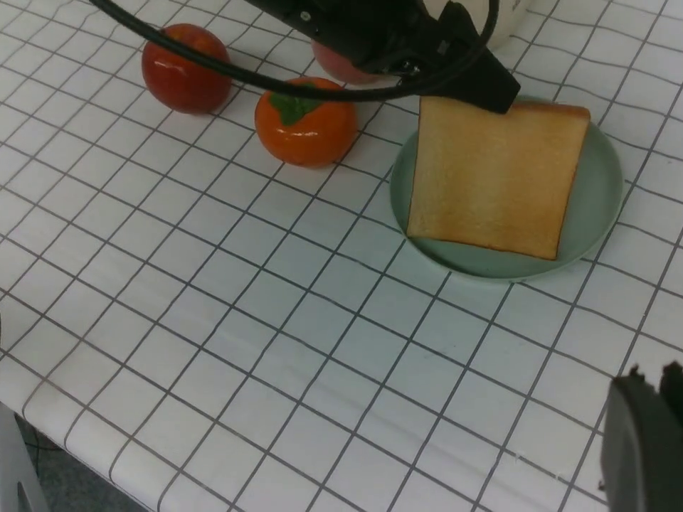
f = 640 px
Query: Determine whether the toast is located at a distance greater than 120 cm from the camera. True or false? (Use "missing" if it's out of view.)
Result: false
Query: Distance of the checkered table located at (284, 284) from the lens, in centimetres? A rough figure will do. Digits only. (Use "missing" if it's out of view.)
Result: 54
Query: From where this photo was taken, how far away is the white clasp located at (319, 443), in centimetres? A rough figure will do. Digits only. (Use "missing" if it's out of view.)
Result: missing
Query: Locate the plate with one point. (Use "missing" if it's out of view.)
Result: (598, 192)
